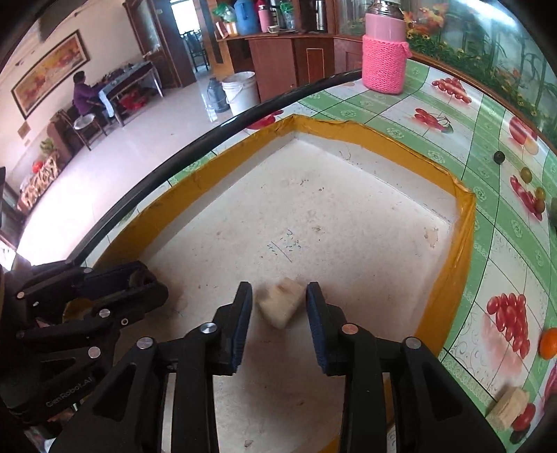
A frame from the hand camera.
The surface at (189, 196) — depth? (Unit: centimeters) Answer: The depth is 16.2 centimeters.
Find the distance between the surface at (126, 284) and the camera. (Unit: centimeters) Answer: Approximately 12.6 centimeters.
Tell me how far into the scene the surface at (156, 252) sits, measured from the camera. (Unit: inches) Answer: It's roughly 6.4 inches from the lens.
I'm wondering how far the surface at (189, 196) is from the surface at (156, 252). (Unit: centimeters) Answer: Somewhere around 5.6 centimeters.
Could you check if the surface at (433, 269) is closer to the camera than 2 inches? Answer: Nope.
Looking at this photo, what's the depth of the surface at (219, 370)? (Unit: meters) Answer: Maybe 0.066 meters.
